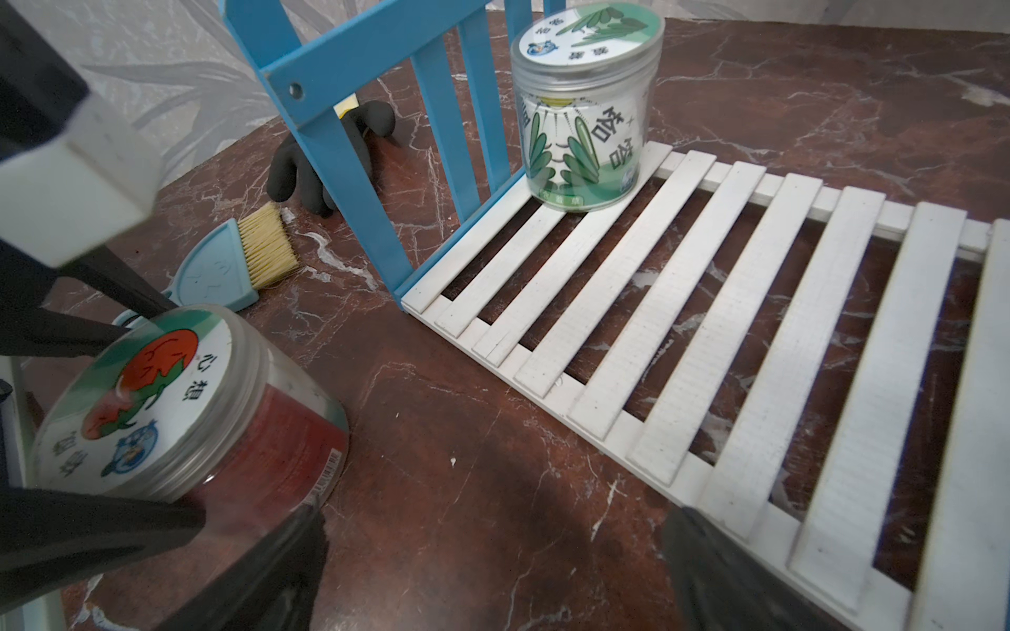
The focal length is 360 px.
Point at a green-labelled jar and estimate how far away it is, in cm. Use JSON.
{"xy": [587, 104], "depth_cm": 19.1}
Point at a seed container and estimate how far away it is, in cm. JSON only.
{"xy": [180, 405], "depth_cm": 13.2}
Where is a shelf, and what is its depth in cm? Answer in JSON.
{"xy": [710, 305], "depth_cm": 18.9}
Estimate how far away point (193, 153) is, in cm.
50.5
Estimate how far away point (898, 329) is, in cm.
16.3
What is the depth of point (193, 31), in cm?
45.8
